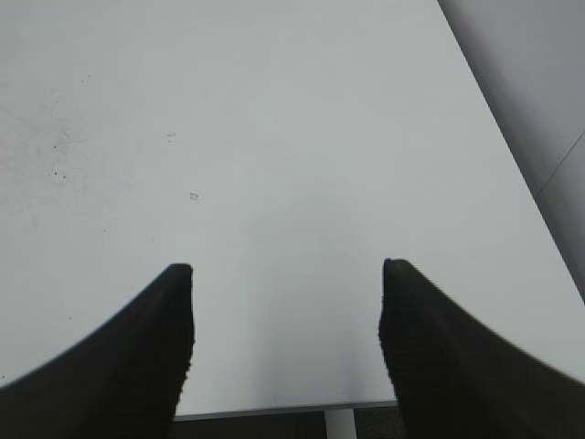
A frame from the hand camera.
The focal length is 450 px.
What's the distance from my viewpoint to the table leg at 340,424? Round it.

13 in

Which is nearer to the camera, would you say: the spot at 26,96 or the spot at 555,309?

the spot at 555,309

How far into the scene is the spot at 568,166, counting from the camera? Round it.

17 in

Now find how far the table leg at 340,424 is from the spot at 26,96. Round it.

18 in

Camera distance of the spot at 310,411? Round it.

12 in

For this image, determine the depth of the spot at 392,68. Round it.

21 in

What's the distance from my viewpoint to the spot at 262,245? Round it.

15 in

Between the spot at 392,68 and the spot at 555,309, how far is it? Round it.

12 in

